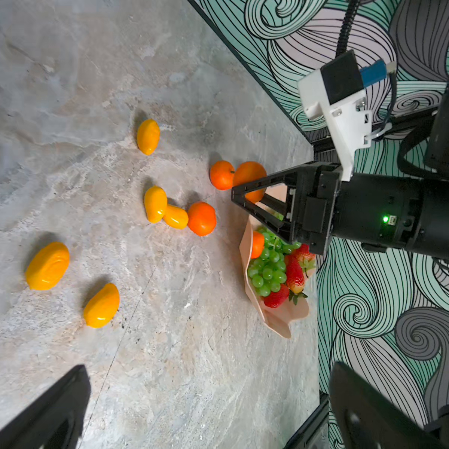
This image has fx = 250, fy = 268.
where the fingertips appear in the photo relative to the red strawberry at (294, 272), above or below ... below
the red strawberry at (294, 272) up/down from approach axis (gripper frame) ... 0.176 meters down
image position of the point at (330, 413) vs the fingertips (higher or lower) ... lower
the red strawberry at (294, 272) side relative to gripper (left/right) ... right
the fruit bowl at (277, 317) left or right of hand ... right
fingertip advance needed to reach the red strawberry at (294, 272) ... 0.303 meters
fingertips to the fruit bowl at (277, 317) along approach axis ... 0.267 meters
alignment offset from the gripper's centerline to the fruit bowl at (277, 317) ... 0.117 meters right / 0.240 meters down
